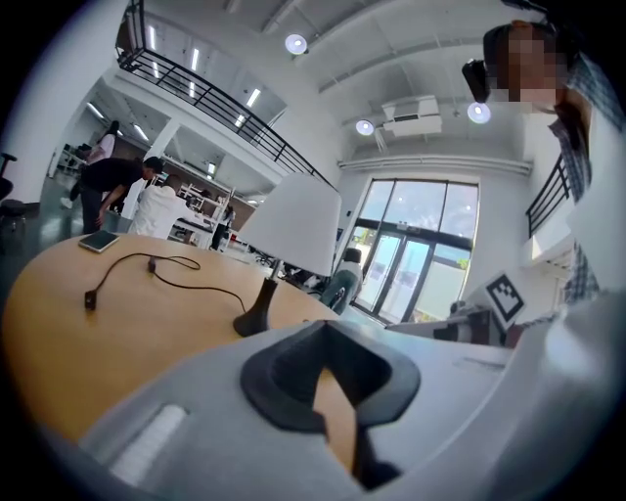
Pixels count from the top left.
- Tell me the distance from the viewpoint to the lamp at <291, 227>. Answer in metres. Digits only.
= 0.24
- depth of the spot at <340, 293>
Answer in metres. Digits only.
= 2.37
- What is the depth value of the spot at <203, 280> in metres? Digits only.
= 0.39
